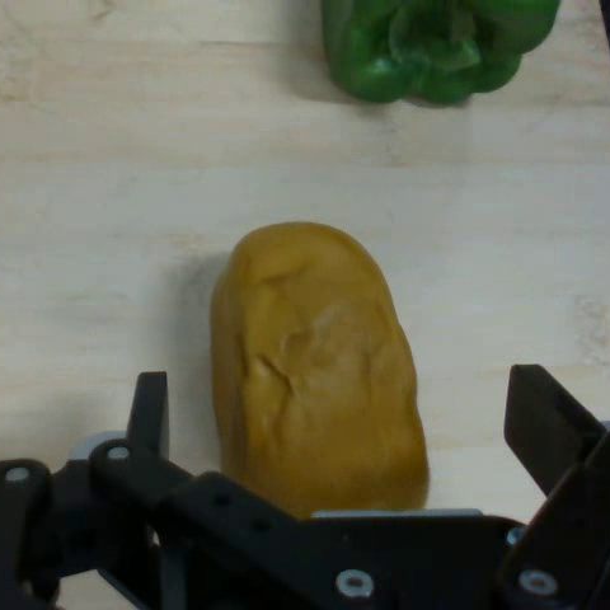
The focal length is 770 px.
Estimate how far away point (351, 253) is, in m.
0.20
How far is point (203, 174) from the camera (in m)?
0.25
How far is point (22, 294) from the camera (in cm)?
23.3
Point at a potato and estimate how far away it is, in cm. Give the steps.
Position in the image: (314, 378)
Opposite edges: (212, 384), (412, 357)
Span in the image = √((412 − 212)² + (384 − 357)²) = 202 px
True span ≈ 5.1 cm
Depth = focal length × true span / span in the image = 770 × 5.1 / 202 = 19.4 cm
